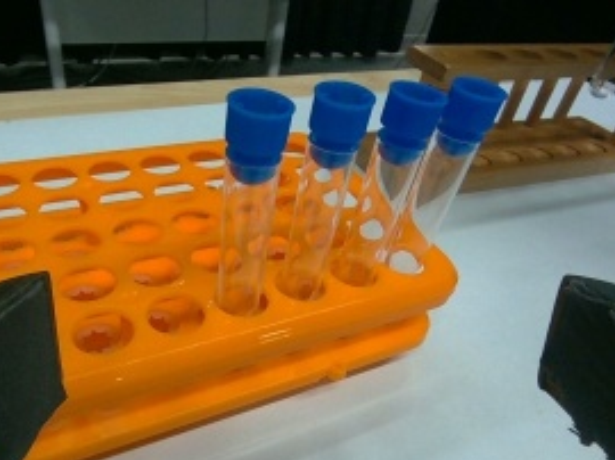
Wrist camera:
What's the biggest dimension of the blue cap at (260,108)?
Approx. 2.2 cm
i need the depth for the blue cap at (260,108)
Approx. 11.8 cm
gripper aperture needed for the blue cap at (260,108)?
Approx. 1.4 cm
